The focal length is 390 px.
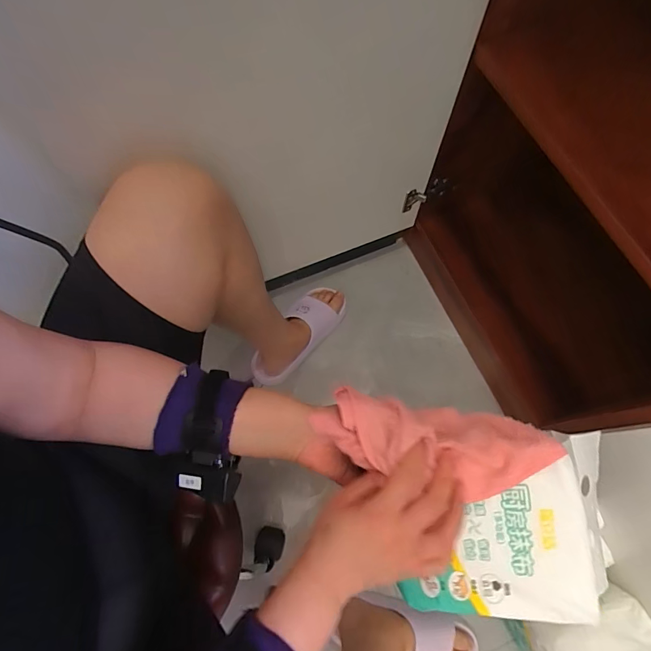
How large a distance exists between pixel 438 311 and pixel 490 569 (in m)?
0.550

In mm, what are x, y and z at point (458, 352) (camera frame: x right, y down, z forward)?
(282, 56, 817)

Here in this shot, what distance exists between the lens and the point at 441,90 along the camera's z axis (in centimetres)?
47.6

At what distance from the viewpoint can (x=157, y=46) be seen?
0.913 ft

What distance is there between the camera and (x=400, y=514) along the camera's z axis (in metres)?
0.322

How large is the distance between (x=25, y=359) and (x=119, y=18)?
24.4cm

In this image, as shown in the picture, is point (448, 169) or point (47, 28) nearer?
point (47, 28)

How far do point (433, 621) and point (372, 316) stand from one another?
0.542m

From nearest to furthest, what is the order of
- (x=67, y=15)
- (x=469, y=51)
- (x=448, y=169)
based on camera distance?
1. (x=67, y=15)
2. (x=469, y=51)
3. (x=448, y=169)

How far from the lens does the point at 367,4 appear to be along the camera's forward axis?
275mm

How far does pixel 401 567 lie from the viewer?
321 millimetres

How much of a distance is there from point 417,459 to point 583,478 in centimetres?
17.5

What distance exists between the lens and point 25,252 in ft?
1.581

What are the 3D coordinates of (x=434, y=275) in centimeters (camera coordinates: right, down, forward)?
(26.2, -11.9, 92.7)

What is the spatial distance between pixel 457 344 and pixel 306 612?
2.039 ft

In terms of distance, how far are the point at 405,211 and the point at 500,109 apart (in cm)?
22.2

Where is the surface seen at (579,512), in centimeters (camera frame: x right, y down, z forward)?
(21.9, 16.0, 33.0)

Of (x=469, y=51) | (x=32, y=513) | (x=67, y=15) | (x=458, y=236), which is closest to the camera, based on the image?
(x=67, y=15)

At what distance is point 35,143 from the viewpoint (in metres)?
0.411

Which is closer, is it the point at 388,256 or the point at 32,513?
the point at 32,513

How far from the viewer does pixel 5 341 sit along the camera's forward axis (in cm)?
27.9

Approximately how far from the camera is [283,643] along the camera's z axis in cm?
29.5

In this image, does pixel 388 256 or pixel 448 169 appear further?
pixel 388 256
